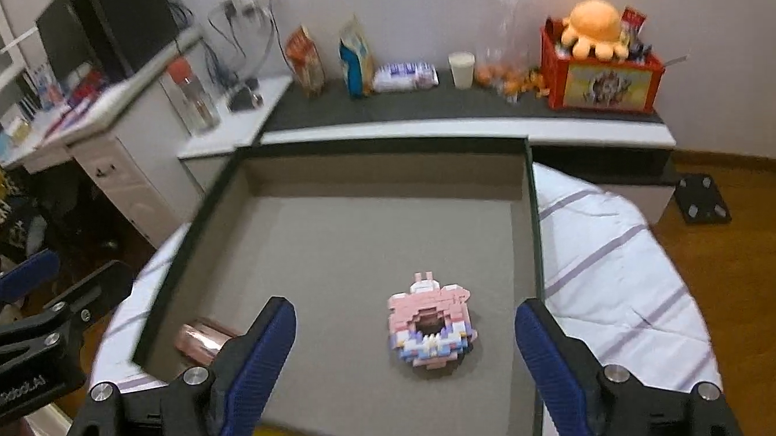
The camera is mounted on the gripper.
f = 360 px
I'd like to know the width of the small pink brick model at column 431, row 330. Reply in plain English.
=> Just about 5.2 cm.
